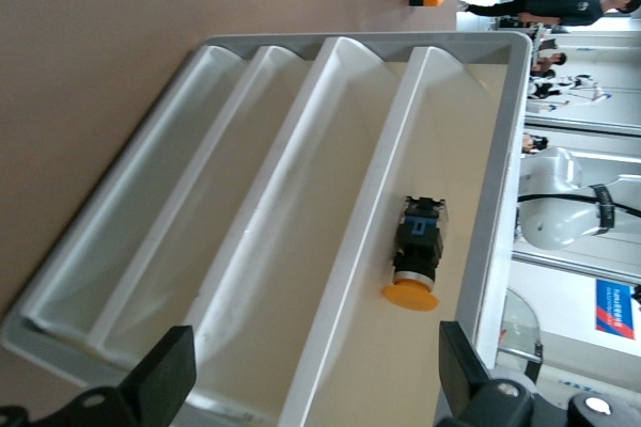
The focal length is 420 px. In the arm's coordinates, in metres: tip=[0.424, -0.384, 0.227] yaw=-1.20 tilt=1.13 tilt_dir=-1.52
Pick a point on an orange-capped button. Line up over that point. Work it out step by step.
Orange-capped button: at (417, 256)
Going straight down, the gripper lands at: (0, 219)
Error right in the image ~ 0.128 m
Error up in the image ~ -0.039 m
Image right, in the arm's axes = (cos(yaw), sin(yaw)) = (cos(-1.20), sin(-1.20)) = (0.362, -0.932)
Image up, in the arm's axes = (-sin(yaw), cos(yaw)) = (0.932, 0.362)
Move = error right * image right + error up * image up = 0.128 * (0.362, -0.932) + (-0.039) * (0.932, 0.362) = (0.010, -0.133) m
Goal = tip + move = (0.424, -0.384) + (0.010, -0.133) = (0.434, -0.517) m
Distance to move = sqrt(0.010**2 + (-0.133)**2) = 0.133 m
Lined up to begin with (within 0.02 m)? 0.133 >= 0.02, so no
